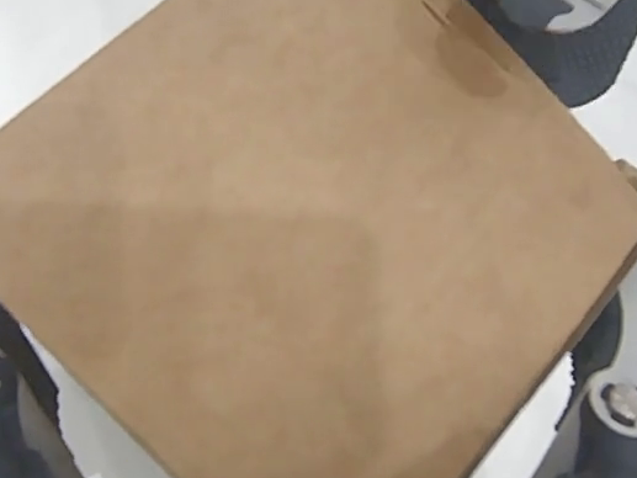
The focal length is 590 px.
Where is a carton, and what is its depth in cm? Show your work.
Pixel: (282, 245)
Endpoints: (121, 33), (509, 423)
Size in the image = √((509 - 121)² + (423 - 33)²) = 550 px
Actual size ≈ 8.7 cm
Depth = focal length · actual size / size in the image = 590 · 8.7 / 550 = 9.3 cm
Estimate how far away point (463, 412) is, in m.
0.094
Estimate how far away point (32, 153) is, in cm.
8.2
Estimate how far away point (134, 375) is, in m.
0.078
